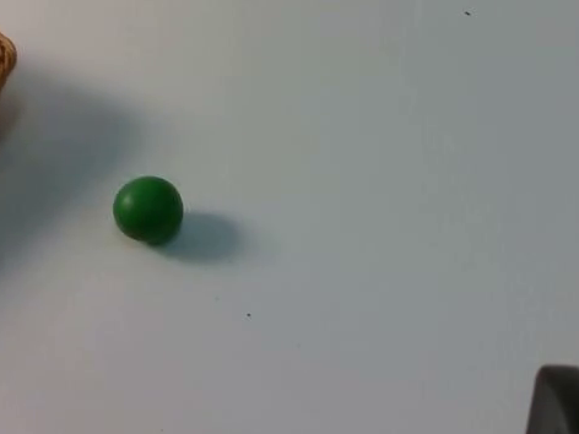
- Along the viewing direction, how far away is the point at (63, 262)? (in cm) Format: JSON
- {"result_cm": 48.9}
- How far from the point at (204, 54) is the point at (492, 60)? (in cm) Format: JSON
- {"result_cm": 24.4}
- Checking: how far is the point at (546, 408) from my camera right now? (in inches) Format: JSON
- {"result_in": 4.4}
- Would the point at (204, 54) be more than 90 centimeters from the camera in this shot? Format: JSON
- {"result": false}
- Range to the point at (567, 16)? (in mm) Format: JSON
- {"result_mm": 673}
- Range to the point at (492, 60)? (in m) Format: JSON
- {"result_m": 0.631}
